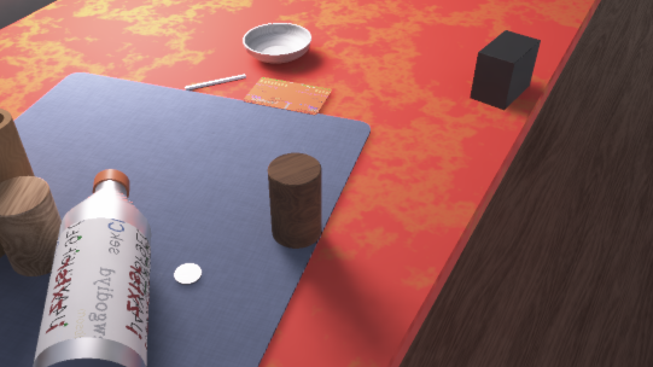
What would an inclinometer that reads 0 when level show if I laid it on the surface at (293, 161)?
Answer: Roughly 0 degrees
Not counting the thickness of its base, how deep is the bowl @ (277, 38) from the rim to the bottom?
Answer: Roughly 2.1 cm
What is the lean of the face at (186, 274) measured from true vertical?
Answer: Roughly 90 degrees
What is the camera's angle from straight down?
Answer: Roughly 51 degrees
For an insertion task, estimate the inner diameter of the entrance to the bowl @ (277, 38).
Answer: Roughly 7.9 cm
